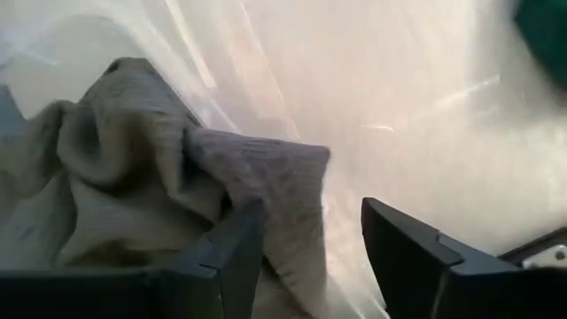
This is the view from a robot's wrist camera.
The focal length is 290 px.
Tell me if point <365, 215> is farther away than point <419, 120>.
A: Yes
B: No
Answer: B: No
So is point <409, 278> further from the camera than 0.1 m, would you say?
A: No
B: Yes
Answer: A: No
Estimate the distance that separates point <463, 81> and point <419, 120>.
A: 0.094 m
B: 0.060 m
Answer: B: 0.060 m
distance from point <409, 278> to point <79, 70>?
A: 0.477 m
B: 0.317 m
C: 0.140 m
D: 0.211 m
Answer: B: 0.317 m
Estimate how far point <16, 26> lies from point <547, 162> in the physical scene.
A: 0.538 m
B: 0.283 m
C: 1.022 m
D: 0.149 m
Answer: A: 0.538 m
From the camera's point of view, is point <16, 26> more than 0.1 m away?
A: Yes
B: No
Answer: A: Yes
